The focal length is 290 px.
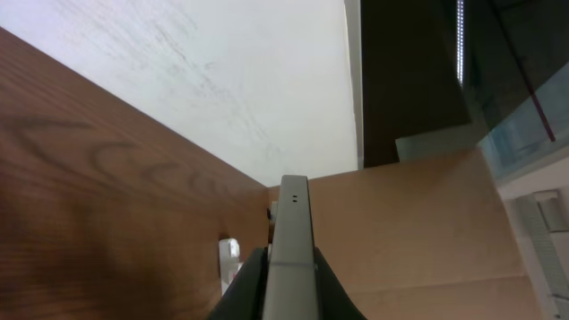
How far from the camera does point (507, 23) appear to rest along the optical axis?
308.2 cm

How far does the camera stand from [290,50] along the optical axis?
0.40 meters

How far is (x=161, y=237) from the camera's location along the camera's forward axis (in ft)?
1.60

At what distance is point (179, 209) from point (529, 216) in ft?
11.72

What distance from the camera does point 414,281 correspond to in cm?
90.2

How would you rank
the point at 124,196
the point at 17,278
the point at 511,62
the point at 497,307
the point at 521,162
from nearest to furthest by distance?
the point at 17,278, the point at 124,196, the point at 497,307, the point at 521,162, the point at 511,62

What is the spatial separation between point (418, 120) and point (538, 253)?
295.8cm

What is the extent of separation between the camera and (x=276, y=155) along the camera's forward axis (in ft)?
2.64

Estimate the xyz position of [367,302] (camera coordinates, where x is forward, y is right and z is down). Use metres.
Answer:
(0.923, 0.266, 0.456)

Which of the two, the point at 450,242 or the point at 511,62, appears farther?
the point at 511,62

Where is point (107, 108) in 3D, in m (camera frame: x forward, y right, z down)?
(0.425, -0.259, -0.075)

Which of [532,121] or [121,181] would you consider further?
[532,121]

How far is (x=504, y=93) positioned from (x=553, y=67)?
43.6 cm

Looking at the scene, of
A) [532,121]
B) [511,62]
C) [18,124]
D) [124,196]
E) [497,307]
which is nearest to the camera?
[18,124]

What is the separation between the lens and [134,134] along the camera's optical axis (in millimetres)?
473

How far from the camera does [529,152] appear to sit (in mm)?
2629

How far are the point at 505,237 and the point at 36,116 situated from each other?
112.1 centimetres

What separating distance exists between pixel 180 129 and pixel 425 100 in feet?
2.23

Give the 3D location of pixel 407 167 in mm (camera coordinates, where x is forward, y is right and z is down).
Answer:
(1003, 425, 25)

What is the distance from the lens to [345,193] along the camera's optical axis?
1046mm

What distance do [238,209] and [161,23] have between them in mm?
588

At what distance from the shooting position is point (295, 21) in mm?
354
